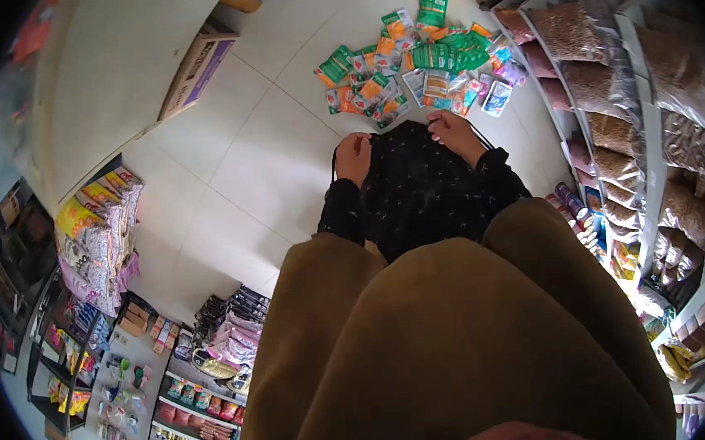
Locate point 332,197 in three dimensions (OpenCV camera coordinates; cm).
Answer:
(-3.6, -3.9, 45.0)

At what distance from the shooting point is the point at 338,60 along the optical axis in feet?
2.390

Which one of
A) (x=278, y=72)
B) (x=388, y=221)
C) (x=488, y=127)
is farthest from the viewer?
(x=488, y=127)

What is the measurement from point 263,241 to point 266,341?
3.290 feet

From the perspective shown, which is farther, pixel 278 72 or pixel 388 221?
pixel 278 72

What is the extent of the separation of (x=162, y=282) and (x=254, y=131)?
1718mm

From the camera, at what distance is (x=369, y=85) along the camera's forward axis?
77.2 centimetres

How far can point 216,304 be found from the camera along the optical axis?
1.535 m

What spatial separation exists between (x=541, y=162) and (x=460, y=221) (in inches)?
27.66

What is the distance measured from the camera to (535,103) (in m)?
0.730

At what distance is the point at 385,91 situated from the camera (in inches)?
31.03

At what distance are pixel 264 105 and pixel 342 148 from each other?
1.840 ft

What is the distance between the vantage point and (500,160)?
0.354 m

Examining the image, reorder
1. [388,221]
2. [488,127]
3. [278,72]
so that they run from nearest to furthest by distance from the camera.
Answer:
[388,221] < [278,72] < [488,127]

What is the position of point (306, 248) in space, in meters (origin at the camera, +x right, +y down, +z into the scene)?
(-0.069, 0.043, 0.377)

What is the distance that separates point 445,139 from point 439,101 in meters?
0.473

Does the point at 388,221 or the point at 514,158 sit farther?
the point at 514,158

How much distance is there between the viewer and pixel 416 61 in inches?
27.99

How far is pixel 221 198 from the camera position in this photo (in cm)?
109.6

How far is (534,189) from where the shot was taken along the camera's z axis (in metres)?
1.004

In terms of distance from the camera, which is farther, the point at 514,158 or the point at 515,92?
the point at 514,158

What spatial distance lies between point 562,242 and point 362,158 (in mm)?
354

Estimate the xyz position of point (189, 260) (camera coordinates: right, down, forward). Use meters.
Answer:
(-1.075, 0.264, 1.433)
